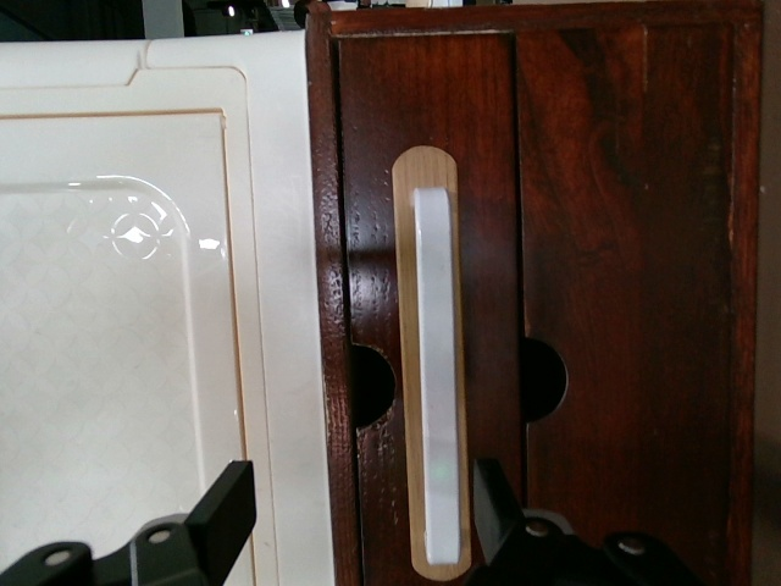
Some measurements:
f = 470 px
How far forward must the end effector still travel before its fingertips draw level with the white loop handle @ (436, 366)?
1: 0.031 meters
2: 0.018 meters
1: 0.031 meters
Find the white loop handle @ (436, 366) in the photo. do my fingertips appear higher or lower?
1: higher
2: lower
2: lower
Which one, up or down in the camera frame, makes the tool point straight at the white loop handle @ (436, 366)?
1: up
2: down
1: up
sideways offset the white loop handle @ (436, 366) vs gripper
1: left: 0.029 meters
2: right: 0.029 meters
2: right: 0.029 meters
